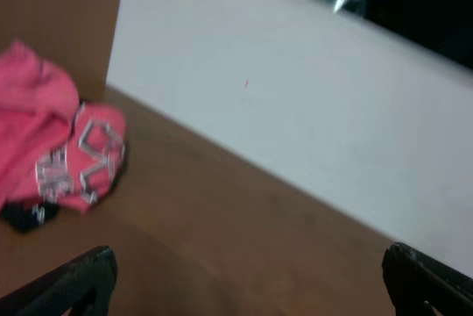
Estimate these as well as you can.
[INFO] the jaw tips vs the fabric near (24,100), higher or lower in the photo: lower
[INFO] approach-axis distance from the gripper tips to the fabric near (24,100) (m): 0.30
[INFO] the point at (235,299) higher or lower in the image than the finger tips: lower
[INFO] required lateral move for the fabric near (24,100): left
